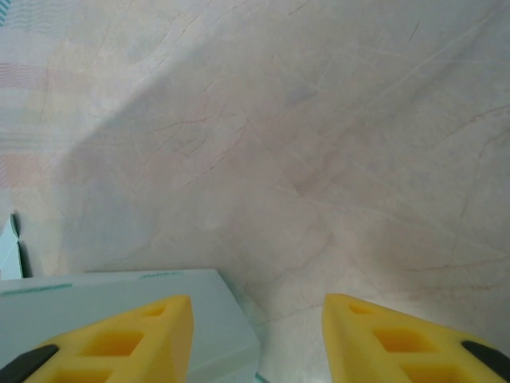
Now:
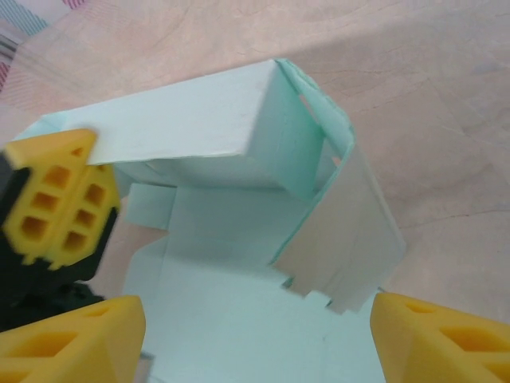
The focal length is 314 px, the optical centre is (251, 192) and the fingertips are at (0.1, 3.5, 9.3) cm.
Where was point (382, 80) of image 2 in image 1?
[209, 129]
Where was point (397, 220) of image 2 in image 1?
[263, 312]
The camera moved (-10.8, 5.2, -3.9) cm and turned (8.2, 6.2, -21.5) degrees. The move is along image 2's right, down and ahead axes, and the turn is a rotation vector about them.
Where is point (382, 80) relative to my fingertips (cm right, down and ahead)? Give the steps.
Match in image 1: (209, 129)
Lens distortion: small
With the camera's turn undone = (209, 129) rotated by (-8.2, -6.2, 21.5) degrees = (194, 156)
Shift in x = 194 - 382 = -188 px
Pixels from centre = 194 - 251 = -57 px
Depth = (focal length * move right - pixels from centre * move ahead) / shift = (314 * (-10.8) - (-57) * (-3.9)) / (-188) = (-3391.2 - 222.3) / (-188) = -3613.5 / (-188) = 19.2 cm
Right of the camera = (x - centre x) * depth / focal length = (382 - 251) * 19.2 / 314 = 8.0 cm
Down from the camera = (y - centre y) * depth / focal length = (80 - 192) * 19.2 / 314 = -6.8 cm
From the fingertips = (right, down, depth) - fingertips = (8.0, -6.8, 19.2) - (0.1, 3.5, 9.3) = (7.9, -10.3, 9.9) cm
Between the fingers? no
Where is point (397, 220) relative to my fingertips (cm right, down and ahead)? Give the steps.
Match in image 1: (263, 312)
Lens distortion: small
With the camera's turn undone = (263, 312) rotated by (-8.2, -6.2, 21.5) degrees = (172, 356)
Shift in x = 172 - 397 = -225 px
Pixels from centre = 172 - 251 = -79 px
Depth = (focal length * move right - pixels from centre * move ahead) / shift = (314 * (-10.8) - (-79) * (-3.9)) / (-225) = (-3391.2 - 308.1) / (-225) = -3699.3 / (-225) = 16.4 cm
Right of the camera = (x - centre x) * depth / focal length = (397 - 251) * 16.4 / 314 = 7.6 cm
Down from the camera = (y - centre y) * depth / focal length = (220 - 192) * 16.4 / 314 = 1.5 cm
From the fingertips = (right, down, depth) - fingertips = (7.6, 1.5, 16.4) - (0.1, 3.5, 9.3) = (7.5, -2.0, 7.1) cm
Between the fingers? no
